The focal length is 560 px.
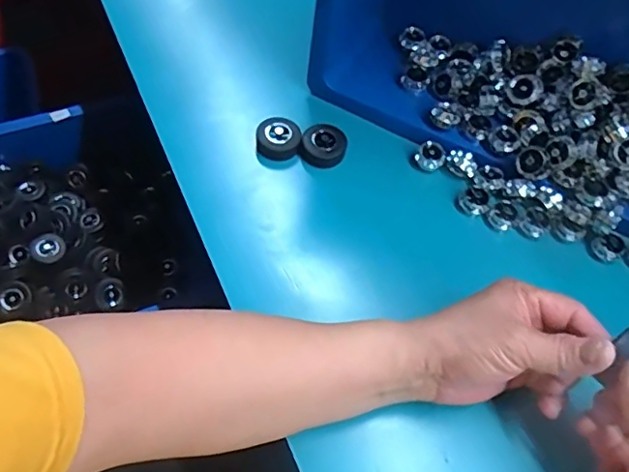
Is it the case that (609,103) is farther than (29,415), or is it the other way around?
(609,103)

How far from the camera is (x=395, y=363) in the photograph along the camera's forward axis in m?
0.328

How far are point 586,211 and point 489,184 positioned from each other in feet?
0.256

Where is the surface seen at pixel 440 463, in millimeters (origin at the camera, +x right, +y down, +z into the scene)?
(79, 143, 349)

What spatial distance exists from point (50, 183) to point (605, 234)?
0.628m

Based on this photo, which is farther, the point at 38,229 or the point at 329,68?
the point at 38,229

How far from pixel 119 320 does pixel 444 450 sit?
0.709 ft

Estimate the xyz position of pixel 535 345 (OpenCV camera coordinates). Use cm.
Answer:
(12.5, 6.2, 31.5)

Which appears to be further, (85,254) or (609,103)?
(85,254)

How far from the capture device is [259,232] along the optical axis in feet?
1.400

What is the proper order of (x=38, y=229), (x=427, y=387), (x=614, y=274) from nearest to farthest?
(x=427, y=387) → (x=614, y=274) → (x=38, y=229)

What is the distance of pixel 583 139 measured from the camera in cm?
44.4

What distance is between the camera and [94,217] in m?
0.676

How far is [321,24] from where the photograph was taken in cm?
46.5

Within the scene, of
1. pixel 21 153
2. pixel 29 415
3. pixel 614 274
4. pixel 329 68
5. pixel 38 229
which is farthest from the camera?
pixel 21 153

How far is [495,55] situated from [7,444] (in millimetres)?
463

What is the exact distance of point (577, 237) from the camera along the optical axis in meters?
0.450

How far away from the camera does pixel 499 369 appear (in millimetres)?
321

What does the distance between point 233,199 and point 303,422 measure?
0.587 feet

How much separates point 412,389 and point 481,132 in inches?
9.54

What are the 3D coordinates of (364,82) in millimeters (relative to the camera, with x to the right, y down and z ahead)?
(46, -143, 517)

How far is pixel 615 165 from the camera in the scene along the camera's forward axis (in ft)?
1.463

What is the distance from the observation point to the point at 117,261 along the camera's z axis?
25.31 inches
